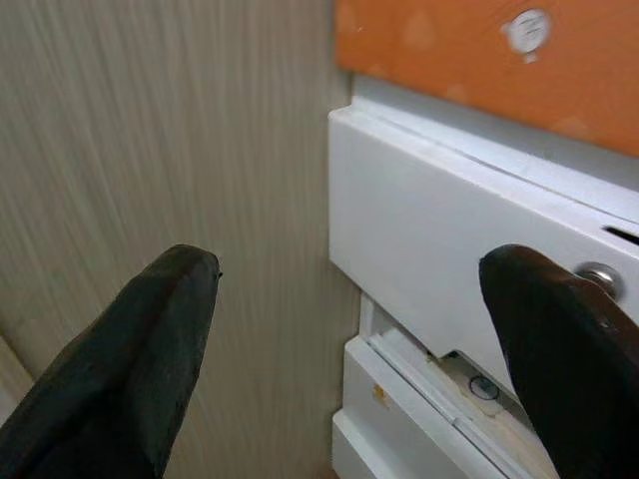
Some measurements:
What's the front-to-back distance from the surface at (391,242) to the surface at (279,363), relative to the camera?
With the surface at (391,242) set to zero depth, the surface at (279,363) sits at 8.8 cm.
Depth of the surface at (513,450) from the viewer?
As far as I can tell, the surface at (513,450) is 36.0 cm from the camera.
Tell me the distance from the camera to the surface at (541,95).
Seen from the camera, the surface at (541,95) lies at a depth of 20.8 cm.
Compute the depth of the surface at (313,61) in camera coordinates.
Seen from the camera, the surface at (313,61) lies at a depth of 29.2 cm.
Compute the norm of the vector from the surface at (513,450) to the surface at (391,242).
Between the surface at (513,450) and the surface at (391,242), the distance is 22.3 cm.
how far away is the surface at (517,319) from the camera in this shot
In this image, the depth of the surface at (517,319) is roughly 8.4 cm.
